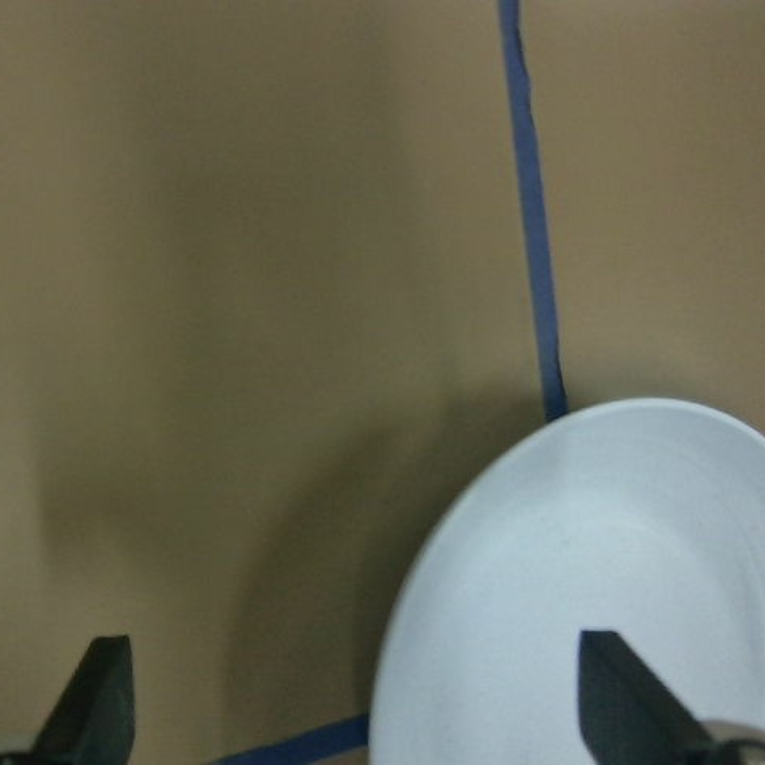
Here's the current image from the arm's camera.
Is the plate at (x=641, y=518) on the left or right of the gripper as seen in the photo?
right
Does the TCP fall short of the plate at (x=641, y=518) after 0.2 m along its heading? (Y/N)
N
